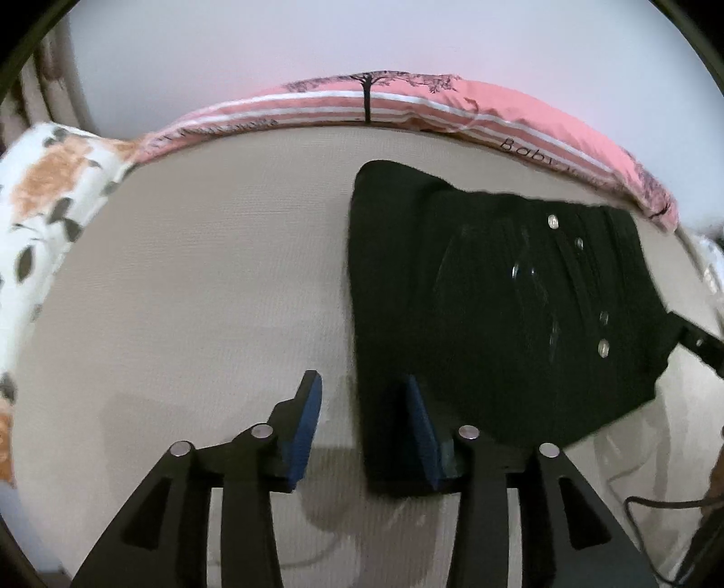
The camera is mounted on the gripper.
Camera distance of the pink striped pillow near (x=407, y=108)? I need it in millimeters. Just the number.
253

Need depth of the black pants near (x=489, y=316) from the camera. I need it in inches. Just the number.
5.0

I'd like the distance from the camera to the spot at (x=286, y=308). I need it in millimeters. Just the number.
162

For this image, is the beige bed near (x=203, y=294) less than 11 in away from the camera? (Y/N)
Y

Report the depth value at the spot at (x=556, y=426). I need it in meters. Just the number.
0.102

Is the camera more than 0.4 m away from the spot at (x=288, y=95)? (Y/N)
N

